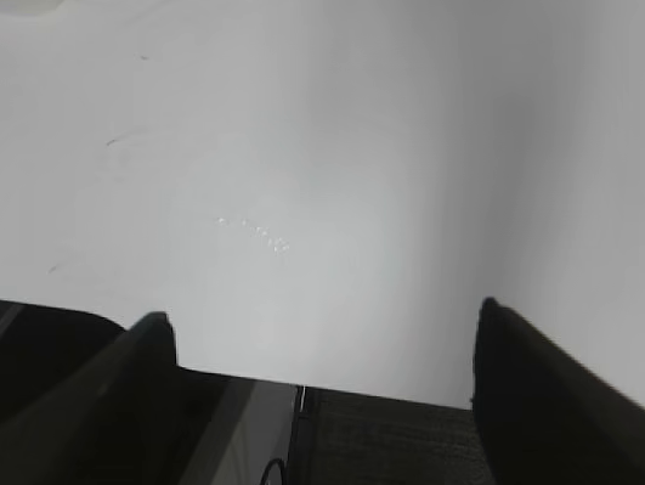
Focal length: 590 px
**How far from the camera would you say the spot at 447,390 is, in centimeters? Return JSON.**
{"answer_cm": 32.9}

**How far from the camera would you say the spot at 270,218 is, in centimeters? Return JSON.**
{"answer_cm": 31.8}

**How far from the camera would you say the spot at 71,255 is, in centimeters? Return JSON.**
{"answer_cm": 32.7}

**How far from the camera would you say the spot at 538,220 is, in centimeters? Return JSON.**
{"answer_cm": 31.1}

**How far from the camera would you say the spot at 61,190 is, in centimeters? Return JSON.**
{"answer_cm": 32.2}

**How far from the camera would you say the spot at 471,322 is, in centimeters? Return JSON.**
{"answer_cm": 32.2}

